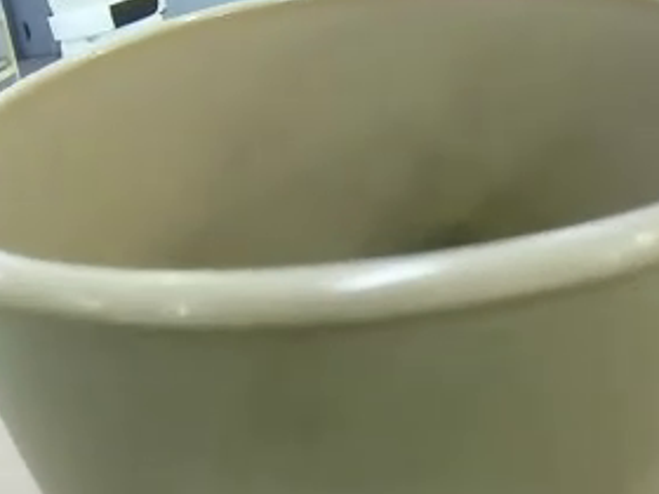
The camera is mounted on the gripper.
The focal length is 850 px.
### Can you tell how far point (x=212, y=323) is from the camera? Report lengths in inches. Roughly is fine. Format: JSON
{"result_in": 2}

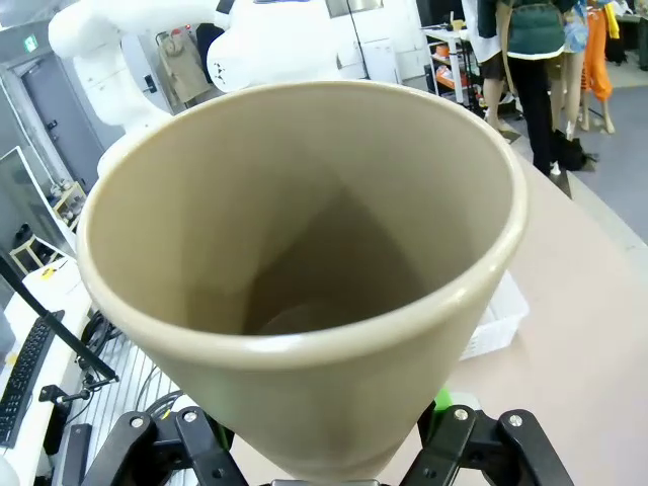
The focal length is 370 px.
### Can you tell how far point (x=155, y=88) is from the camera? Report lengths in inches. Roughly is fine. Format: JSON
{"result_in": 117}

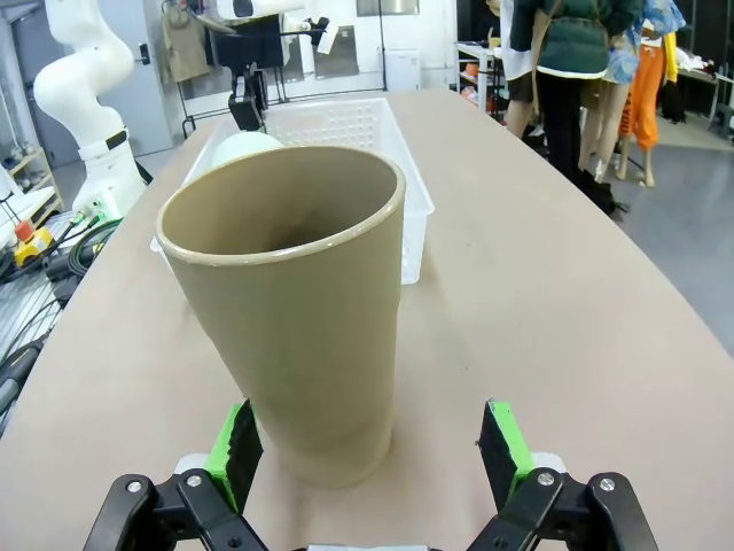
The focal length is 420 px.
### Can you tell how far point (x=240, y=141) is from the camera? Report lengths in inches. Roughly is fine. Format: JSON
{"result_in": 15}

